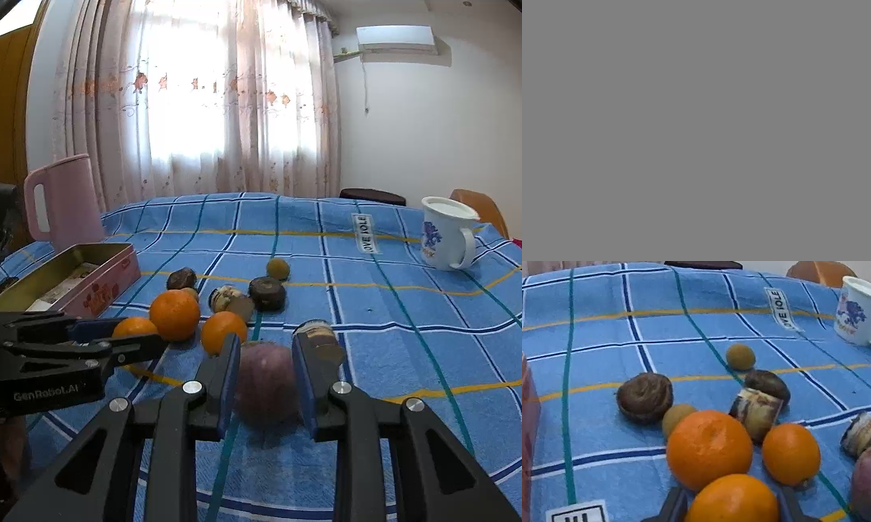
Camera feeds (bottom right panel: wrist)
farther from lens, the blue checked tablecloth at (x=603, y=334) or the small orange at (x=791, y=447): the blue checked tablecloth
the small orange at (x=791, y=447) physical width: 39 millimeters
